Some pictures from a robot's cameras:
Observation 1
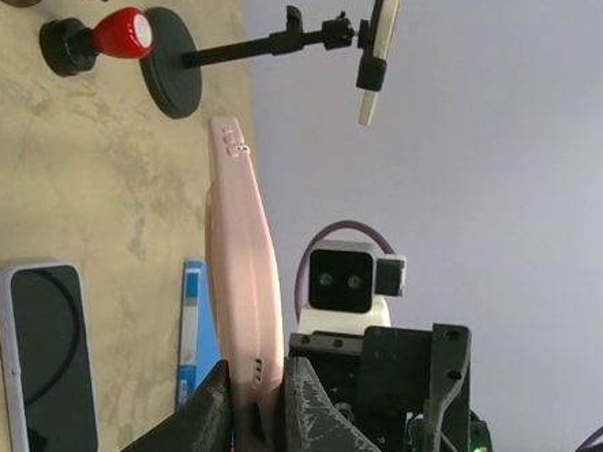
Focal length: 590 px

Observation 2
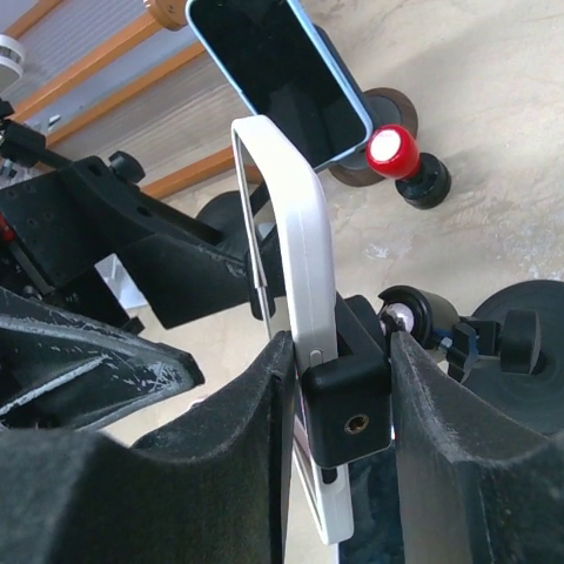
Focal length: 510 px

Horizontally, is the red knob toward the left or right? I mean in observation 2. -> right
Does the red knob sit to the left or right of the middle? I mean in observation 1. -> left
